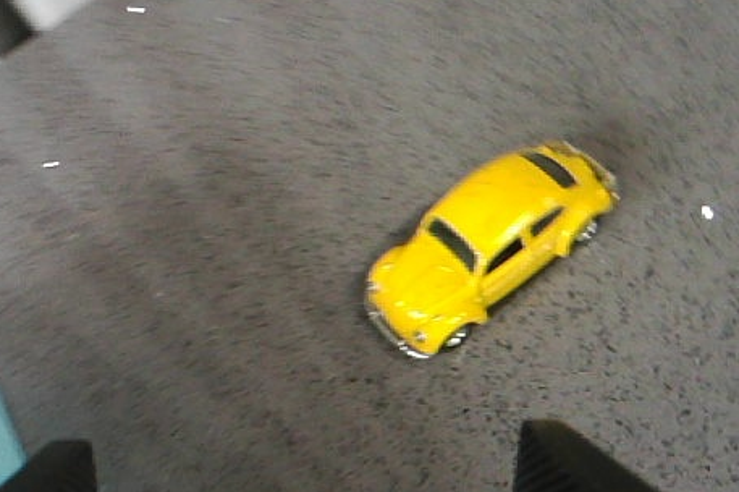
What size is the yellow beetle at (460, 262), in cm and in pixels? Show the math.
Real span ≈ 11.5 cm
Edges: (380, 328), (591, 156)
Apparent span = √((591 − 380)² + (328 − 156)²) = 272 px
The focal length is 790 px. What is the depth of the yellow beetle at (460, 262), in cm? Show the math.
Distance = focal length × real span / apparent span = 790 × 11.5 / 272 = 33.4 cm
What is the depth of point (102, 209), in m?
0.437
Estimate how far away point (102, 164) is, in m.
0.453
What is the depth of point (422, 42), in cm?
42.0
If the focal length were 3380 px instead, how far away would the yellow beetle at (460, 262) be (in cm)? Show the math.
Distance = focal length × real span / apparent span = 3380 × 11.5 / 272 = 142.9 cm
